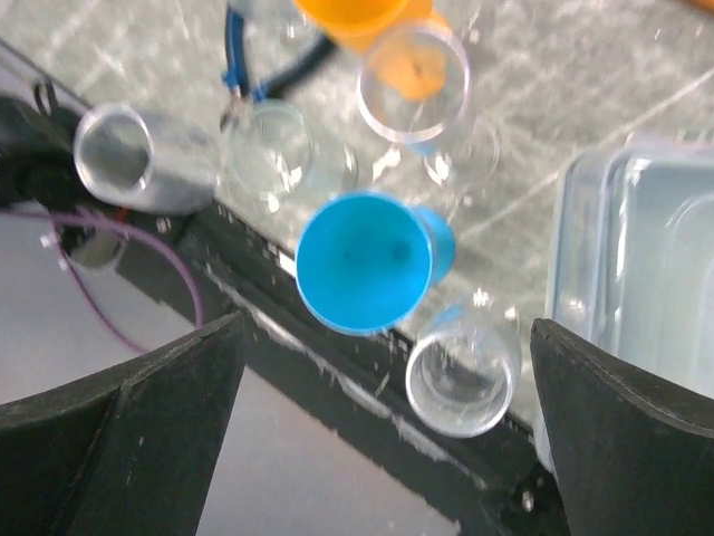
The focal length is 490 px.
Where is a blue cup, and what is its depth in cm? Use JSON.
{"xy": [374, 254], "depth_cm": 37.4}
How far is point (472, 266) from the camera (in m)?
0.436
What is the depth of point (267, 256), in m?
0.479
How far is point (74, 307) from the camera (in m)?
0.532
